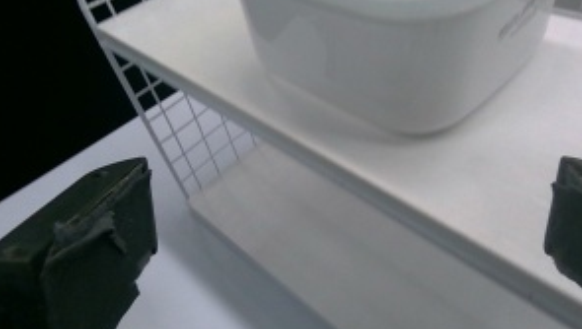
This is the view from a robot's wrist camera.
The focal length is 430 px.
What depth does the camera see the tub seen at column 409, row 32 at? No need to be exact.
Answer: about 0.13 meters
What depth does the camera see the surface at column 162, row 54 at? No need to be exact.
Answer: about 0.25 meters
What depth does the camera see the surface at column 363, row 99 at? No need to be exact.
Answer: about 0.17 meters
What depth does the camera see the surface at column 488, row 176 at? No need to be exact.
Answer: about 0.15 meters
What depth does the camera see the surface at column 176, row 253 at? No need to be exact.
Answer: about 0.40 meters
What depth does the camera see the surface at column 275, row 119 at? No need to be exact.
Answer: about 0.19 meters
